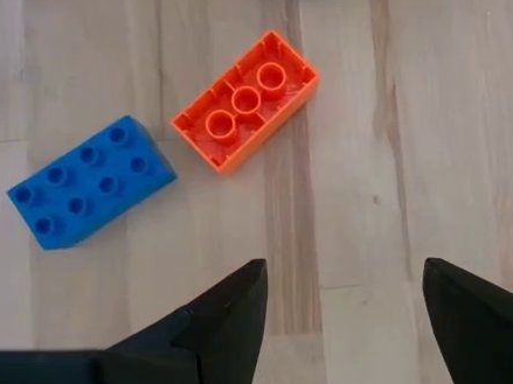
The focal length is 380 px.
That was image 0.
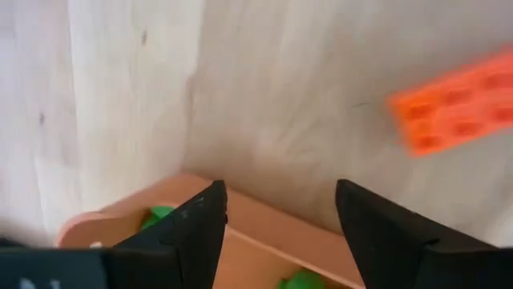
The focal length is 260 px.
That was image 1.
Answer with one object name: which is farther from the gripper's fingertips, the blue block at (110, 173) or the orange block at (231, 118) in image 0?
blue block
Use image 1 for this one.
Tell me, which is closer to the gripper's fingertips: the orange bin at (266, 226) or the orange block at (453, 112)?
orange bin
